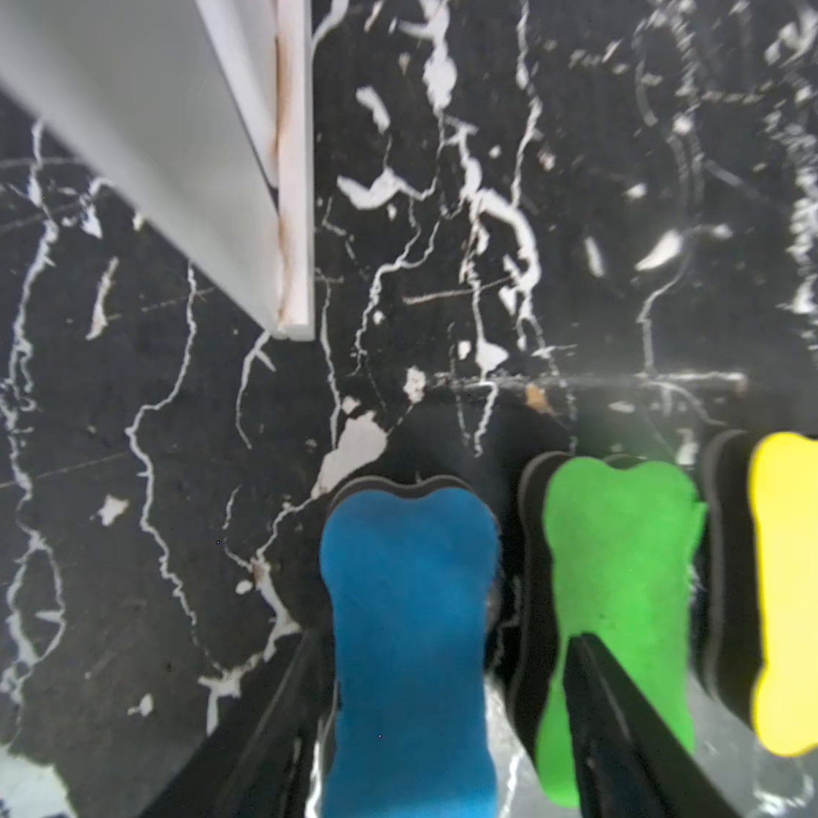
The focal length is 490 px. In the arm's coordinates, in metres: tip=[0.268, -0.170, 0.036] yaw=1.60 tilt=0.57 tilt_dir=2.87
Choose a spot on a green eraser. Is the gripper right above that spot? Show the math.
Green eraser: pixel (619, 562)
Going straight down, the gripper lands at: (442, 645)
Offset right in the picture: about 0.040 m
Offset up in the picture: about 0.014 m
Picture right, in the arm's axes = (cos(yaw), sin(yaw)) = (cos(1.60), sin(1.60)) = (-0.029, 1.000)
Picture up, in the arm's axes = (-sin(yaw), cos(yaw)) = (-1.000, -0.029)
Move = offset right * picture right + offset up * picture up = 0.040 * (-0.029, 1.000) + 0.014 * (-1.000, -0.029) = (-0.015, 0.040) m
New position = tip + move = (0.268, -0.170) + (-0.015, 0.040) = (0.253, -0.130) m
Distance to move = sqrt((-0.015)^2 + 0.040^2) = 0.043 m
Lined up (within 0.02 m)? 0.043 >= 0.02, so no
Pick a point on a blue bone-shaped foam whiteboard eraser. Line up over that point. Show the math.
Blue bone-shaped foam whiteboard eraser: pixel (406, 562)
Going straight down, the gripper lands at: (442, 645)
Offset right in the picture: about -0.007 m
Offset up in the picture: about 0.016 m
Picture right, in the arm's axes = (cos(yaw), sin(yaw)) = (cos(1.60), sin(1.60)) = (-0.029, 1.000)
Picture up, in the arm's axes = (-sin(yaw), cos(yaw)) = (-1.000, -0.029)
Move = offset right * picture right + offset up * picture up = -0.007 * (-0.029, 1.000) + 0.016 * (-1.000, -0.029) = (-0.016, -0.007) m
New position = tip + move = (0.268, -0.170) + (-0.016, -0.007) = (0.252, -0.177) m
Distance to move = sqrt((-0.016)^2 + (-0.007)^2) = 0.017 m
Lined up already (within 0.02 m)? 0.017 < 0.02, so yes
